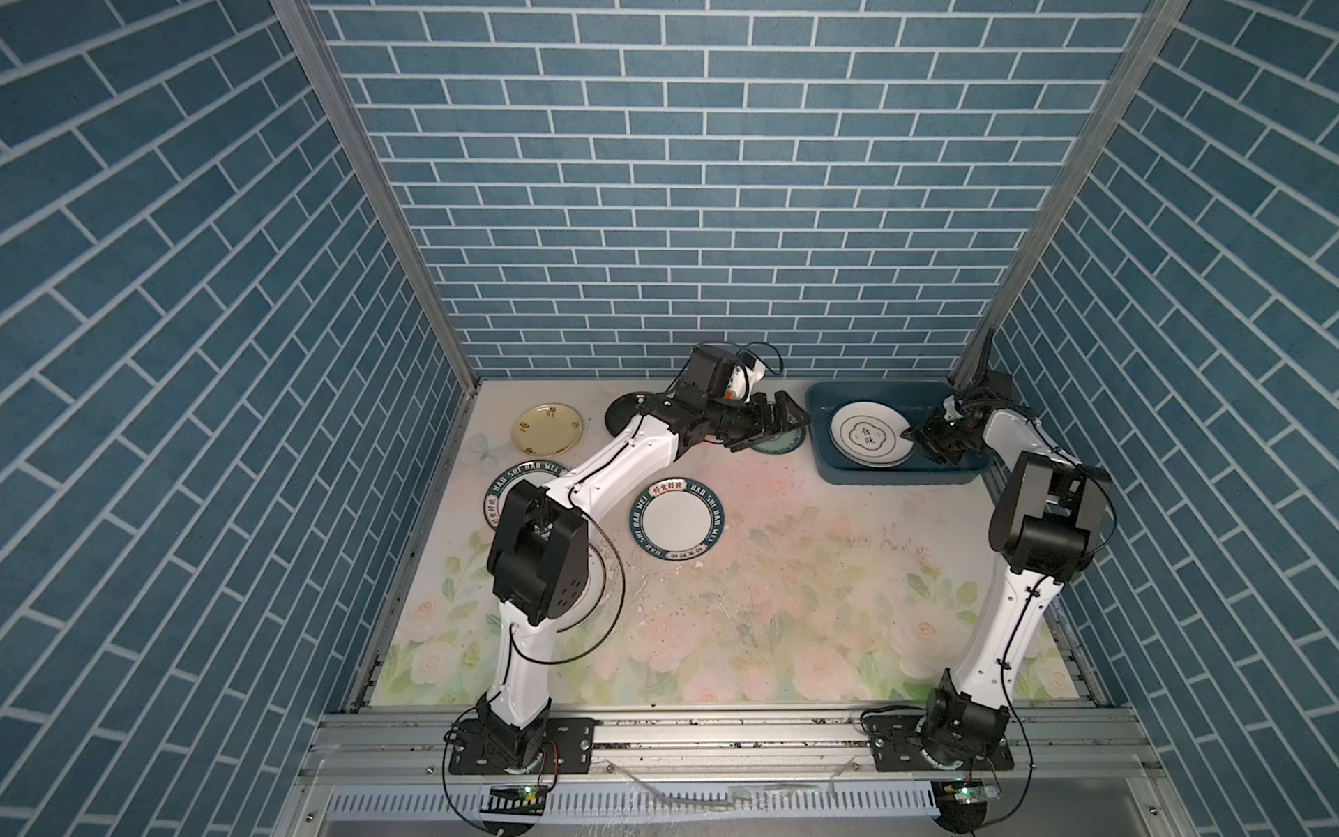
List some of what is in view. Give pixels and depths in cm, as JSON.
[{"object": "aluminium rail frame", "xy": [656, 773], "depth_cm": 74.0}]
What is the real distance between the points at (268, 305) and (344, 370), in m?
0.172
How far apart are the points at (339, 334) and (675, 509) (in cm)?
64.7
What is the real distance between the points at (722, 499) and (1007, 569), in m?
0.524
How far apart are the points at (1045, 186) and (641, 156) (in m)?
0.729
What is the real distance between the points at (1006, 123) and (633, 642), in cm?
105.9
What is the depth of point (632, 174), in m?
0.910
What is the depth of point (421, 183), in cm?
92.6
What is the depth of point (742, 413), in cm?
77.1
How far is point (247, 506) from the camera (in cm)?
64.7
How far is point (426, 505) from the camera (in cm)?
108.4
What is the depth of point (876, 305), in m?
1.120
